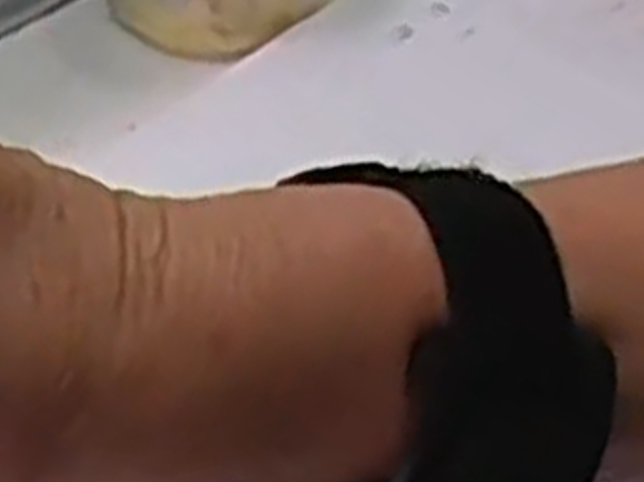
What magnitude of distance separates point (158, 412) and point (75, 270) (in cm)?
2.3

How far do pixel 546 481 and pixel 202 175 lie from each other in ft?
0.951

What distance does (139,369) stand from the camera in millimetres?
186

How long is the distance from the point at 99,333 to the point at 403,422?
0.182ft

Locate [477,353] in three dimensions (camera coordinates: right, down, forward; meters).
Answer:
(0.023, 0.016, 0.216)

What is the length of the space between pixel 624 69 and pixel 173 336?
0.367 meters

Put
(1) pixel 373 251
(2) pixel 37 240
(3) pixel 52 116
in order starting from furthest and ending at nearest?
(3) pixel 52 116 > (1) pixel 373 251 > (2) pixel 37 240

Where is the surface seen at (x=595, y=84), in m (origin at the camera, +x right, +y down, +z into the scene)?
(0.095, -0.054, 0.519)

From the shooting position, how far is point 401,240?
21.2 centimetres

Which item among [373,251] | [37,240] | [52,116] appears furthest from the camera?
[52,116]

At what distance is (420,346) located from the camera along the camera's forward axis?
0.214 meters

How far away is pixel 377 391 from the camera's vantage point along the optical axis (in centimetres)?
21.2

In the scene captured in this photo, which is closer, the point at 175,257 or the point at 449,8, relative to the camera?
the point at 175,257

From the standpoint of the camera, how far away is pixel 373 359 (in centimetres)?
20.8

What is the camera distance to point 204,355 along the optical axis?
19.1 centimetres

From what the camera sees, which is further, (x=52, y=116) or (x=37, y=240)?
(x=52, y=116)

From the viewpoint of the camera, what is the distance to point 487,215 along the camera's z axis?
0.754 feet

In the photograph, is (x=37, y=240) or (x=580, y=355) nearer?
(x=37, y=240)

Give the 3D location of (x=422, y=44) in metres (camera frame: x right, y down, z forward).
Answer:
(0.035, -0.069, 0.523)

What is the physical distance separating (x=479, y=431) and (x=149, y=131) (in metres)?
0.301

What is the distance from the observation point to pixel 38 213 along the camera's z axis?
0.598ft

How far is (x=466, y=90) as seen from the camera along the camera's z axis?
516 mm

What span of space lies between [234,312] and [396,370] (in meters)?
0.030
